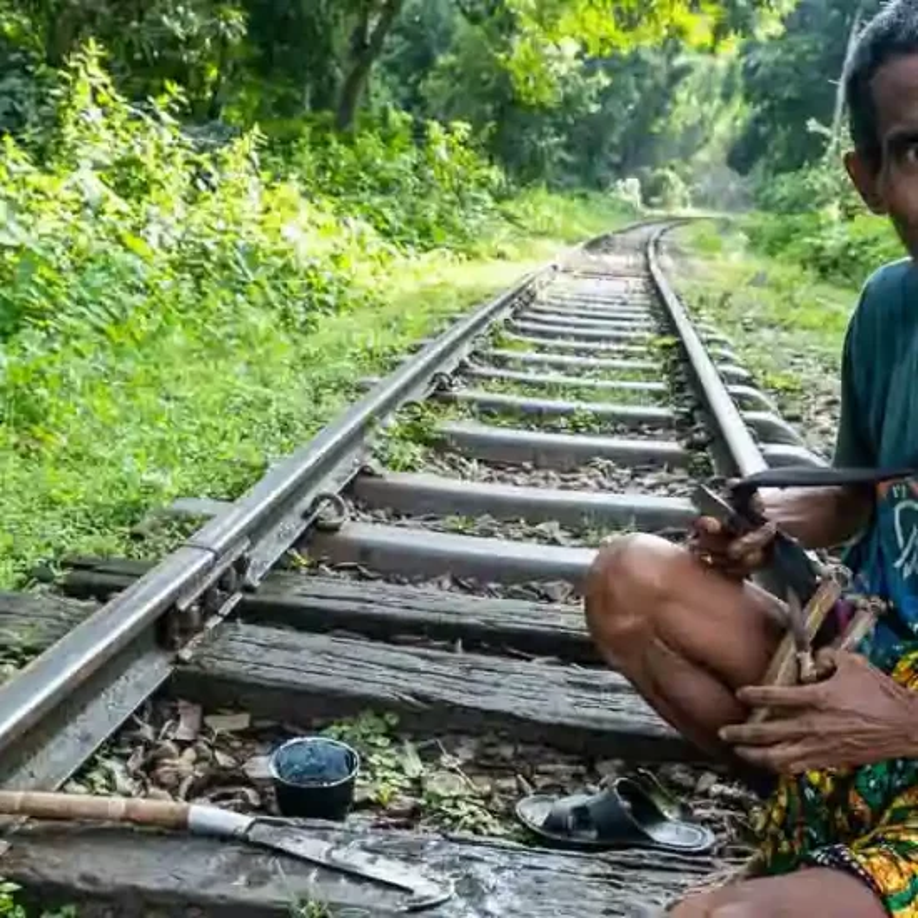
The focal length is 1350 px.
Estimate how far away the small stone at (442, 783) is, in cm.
254.7
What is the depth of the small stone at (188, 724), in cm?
270.1
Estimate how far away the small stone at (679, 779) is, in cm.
267.6
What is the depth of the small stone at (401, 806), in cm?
245.9
